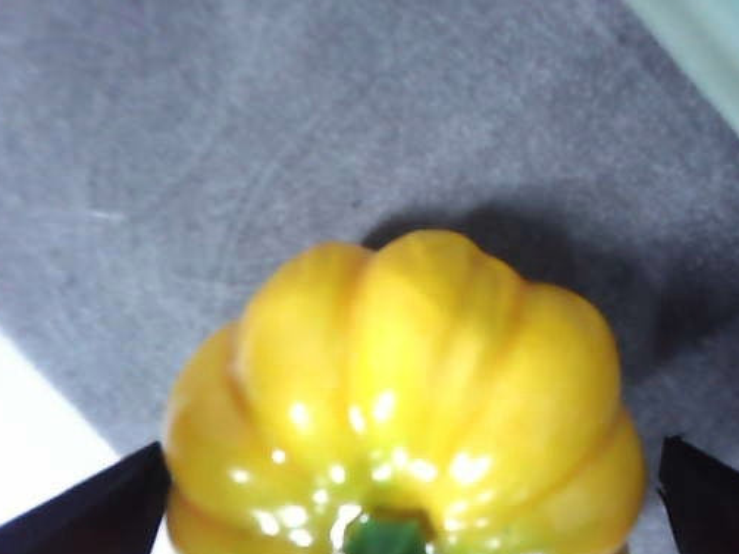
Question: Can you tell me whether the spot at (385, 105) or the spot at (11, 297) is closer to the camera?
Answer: spot at (385, 105)

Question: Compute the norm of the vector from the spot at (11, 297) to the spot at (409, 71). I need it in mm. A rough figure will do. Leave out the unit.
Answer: 108

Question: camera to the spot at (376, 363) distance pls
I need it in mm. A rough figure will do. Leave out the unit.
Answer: 92

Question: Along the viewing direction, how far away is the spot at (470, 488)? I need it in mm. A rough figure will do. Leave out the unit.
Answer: 89

